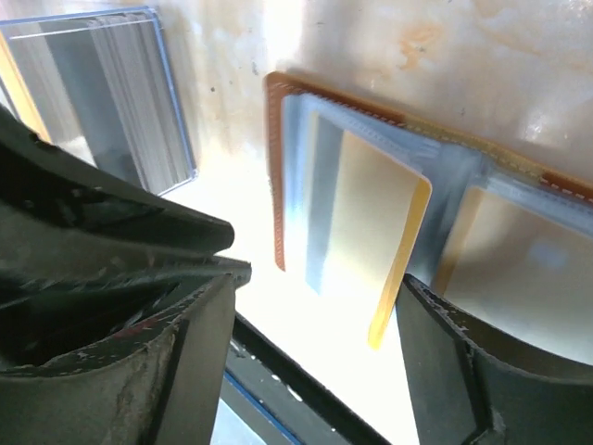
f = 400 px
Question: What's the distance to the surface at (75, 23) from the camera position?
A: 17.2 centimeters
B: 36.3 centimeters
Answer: A

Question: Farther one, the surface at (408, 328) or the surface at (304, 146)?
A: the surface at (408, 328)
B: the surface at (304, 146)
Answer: B

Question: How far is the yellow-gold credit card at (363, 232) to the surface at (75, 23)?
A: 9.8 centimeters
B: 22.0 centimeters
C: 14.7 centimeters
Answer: C

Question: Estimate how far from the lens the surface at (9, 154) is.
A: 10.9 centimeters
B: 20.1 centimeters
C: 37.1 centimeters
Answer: A

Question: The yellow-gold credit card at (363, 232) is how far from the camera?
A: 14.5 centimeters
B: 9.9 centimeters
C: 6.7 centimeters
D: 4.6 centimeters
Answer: A

